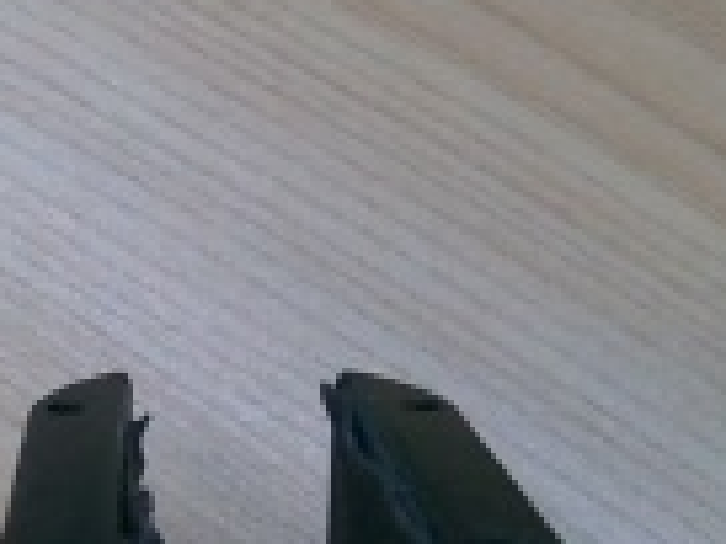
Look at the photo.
1. How far would I have to move to get from point [242, 61] to point [146, 210] in a straight line in mm?
27 mm.
2. How far would I have to move to get from point [557, 130] to point [61, 237] in a straight line in mm?
65 mm.
3. How far would I have to move to get from point [493, 306] to point [210, 61] in a straight line in mm?
50 mm.
